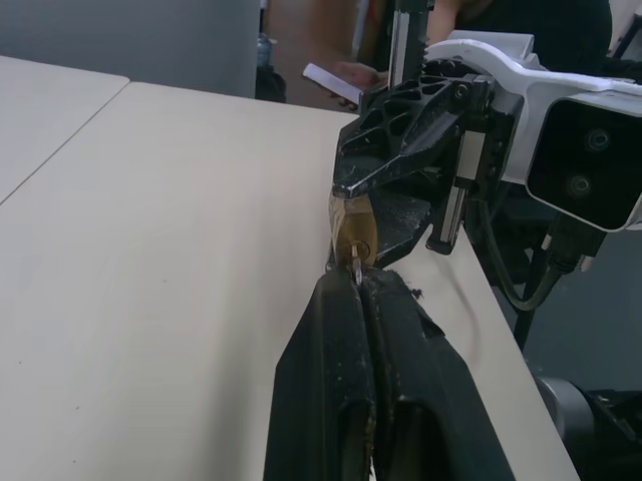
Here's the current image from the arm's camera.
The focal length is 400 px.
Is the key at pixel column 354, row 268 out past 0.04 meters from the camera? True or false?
true

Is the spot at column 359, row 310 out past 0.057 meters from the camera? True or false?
true

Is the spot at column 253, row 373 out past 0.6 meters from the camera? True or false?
false

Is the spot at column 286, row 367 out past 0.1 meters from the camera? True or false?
false

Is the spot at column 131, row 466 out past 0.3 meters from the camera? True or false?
false

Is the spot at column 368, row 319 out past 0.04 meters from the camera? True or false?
true

